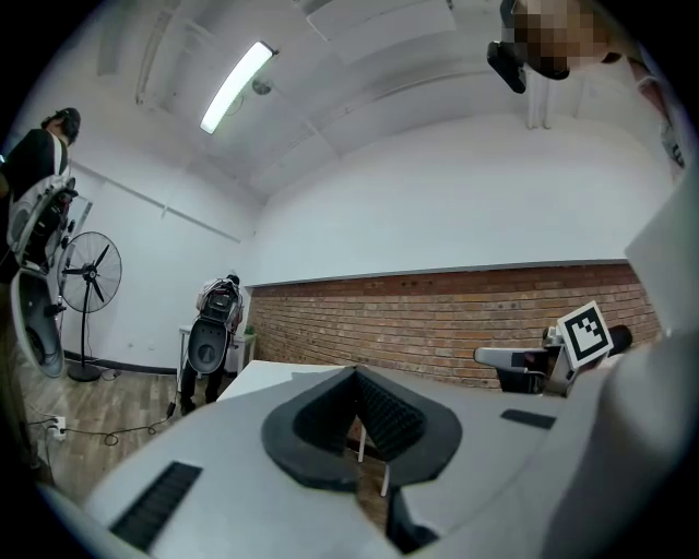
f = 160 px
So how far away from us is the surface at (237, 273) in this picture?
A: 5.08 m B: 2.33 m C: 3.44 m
B
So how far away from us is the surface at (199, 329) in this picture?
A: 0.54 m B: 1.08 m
B
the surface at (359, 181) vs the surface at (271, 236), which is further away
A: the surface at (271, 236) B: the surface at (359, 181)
A
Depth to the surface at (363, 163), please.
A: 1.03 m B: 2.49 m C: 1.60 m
C
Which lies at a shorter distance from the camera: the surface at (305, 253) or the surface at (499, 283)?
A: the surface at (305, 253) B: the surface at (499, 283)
B
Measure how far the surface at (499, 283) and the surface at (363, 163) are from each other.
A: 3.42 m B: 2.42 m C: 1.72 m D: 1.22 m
C
